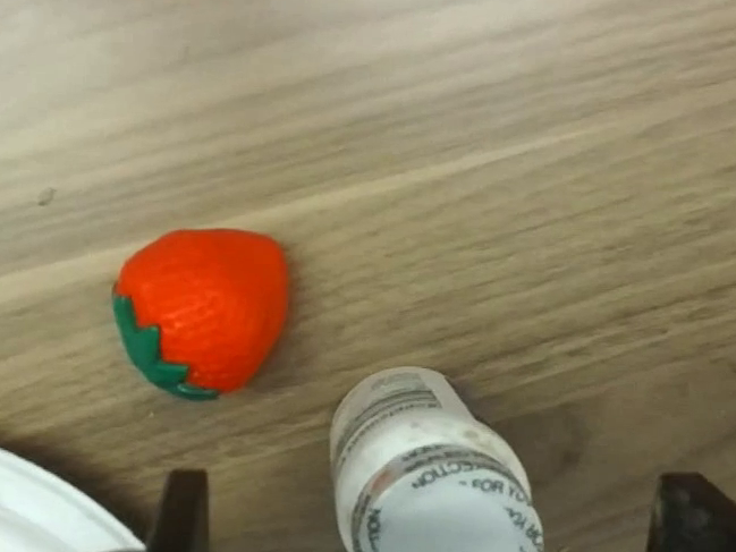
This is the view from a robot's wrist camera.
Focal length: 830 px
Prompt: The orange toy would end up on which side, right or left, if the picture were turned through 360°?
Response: left

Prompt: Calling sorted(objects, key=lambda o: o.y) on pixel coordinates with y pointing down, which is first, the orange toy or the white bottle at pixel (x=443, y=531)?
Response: the orange toy

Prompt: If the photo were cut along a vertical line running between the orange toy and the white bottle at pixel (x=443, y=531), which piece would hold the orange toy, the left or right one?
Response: left

